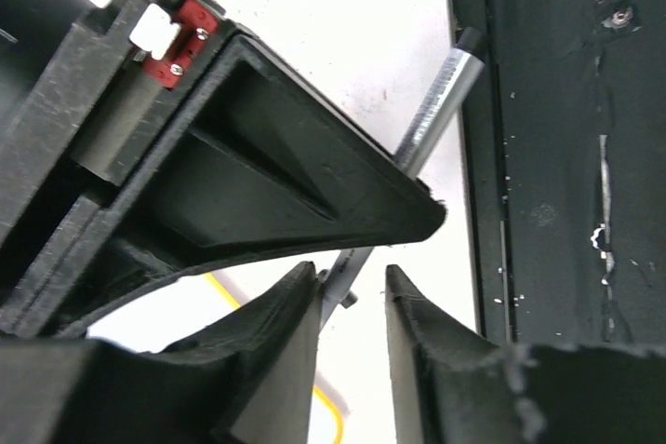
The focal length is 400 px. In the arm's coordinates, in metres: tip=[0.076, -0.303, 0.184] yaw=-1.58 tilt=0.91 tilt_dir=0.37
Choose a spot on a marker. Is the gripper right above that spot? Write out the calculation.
Marker: pixel (463, 64)
Spot straight below the gripper: (350, 271)
Gap right in the picture ~ 0.042 m
Gap up in the picture ~ 0.066 m
Picture right, in the arm's axes = (cos(yaw), sin(yaw)) = (cos(-1.58), sin(-1.58)) = (-0.009, -1.000)
Picture up, in the arm's axes = (-sin(yaw), cos(yaw)) = (1.000, -0.009)
Move = gap right * picture right + gap up * picture up = 0.042 * (-0.009, -1.000) + 0.066 * (1.000, -0.009) = (0.066, -0.043) m
Target = tip + move = (0.076, -0.303) + (0.066, -0.043) = (0.142, -0.346) m
Distance to move = sqrt(0.066**2 + (-0.043)**2) = 0.079 m
Lined up (within 0.02 m)? 0.079 >= 0.02, so no
